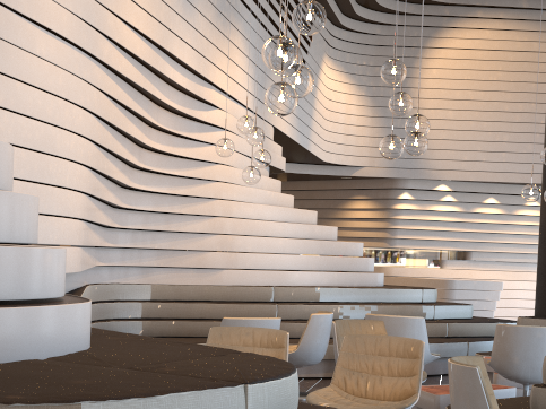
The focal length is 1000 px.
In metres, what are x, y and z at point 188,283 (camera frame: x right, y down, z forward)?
(-0.87, 0.81, 10.17)

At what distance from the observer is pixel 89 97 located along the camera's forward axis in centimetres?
668

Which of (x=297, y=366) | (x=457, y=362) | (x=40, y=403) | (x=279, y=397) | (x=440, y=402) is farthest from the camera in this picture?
(x=297, y=366)

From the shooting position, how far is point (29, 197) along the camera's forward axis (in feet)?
11.2

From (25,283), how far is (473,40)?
16127 millimetres

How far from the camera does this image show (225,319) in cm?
761

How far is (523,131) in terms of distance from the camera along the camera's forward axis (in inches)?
722

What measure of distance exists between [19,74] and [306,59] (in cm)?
1004

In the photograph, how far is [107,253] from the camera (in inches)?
369

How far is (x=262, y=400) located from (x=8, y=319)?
794 mm

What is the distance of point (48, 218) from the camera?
594 centimetres

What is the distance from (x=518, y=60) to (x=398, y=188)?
3086 millimetres

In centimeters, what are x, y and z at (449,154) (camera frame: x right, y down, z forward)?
(316, -88, 1827)

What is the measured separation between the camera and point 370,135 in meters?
18.2

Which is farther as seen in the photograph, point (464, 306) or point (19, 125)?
point (464, 306)

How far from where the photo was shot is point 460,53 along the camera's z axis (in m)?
18.4

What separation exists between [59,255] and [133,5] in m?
4.40

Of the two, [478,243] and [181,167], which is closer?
[181,167]

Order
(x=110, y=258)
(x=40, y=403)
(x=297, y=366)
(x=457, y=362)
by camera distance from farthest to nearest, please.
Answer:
(x=110, y=258)
(x=297, y=366)
(x=457, y=362)
(x=40, y=403)

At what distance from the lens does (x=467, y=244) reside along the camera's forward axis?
19.3m

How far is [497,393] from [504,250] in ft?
42.0

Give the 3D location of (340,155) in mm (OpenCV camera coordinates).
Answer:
(1197, -854, 17940)

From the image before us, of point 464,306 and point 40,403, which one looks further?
point 464,306
